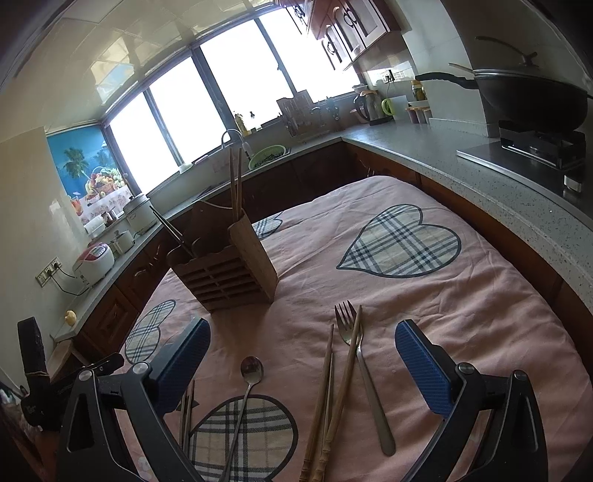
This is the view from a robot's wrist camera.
What's the range from the camera to the point at (138, 336)?
0.43 m
What's the range from the camera to the point at (264, 140)?
1.75 m
What's the range from the camera to the point at (422, 102)?
0.73 m
What's the range from the camera to the point at (268, 166)?
1.36 m
What's the range from the camera to the point at (367, 85)?
1.62 m
What's the range from the camera to the point at (479, 227)?
0.31 m
what is distance of the point at (224, 108) to the camera
1.72 m
